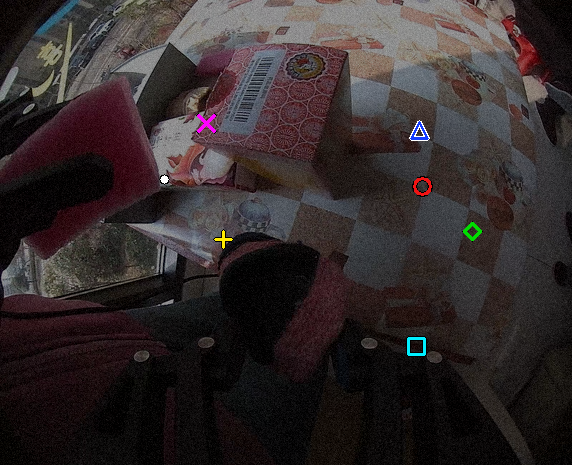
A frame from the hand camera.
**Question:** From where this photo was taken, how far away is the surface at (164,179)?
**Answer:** 0.225 metres

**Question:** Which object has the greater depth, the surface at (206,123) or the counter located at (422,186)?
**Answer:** The counter located at (422,186)

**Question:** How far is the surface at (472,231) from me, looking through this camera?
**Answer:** 0.194 metres

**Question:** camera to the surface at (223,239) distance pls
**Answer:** 0.273 metres

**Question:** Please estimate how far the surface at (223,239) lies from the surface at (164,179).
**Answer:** 0.108 metres

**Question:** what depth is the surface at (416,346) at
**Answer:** 0.213 metres

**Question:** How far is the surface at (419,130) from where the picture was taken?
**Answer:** 0.204 metres

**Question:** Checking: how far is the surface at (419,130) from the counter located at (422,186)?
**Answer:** 0.071 metres

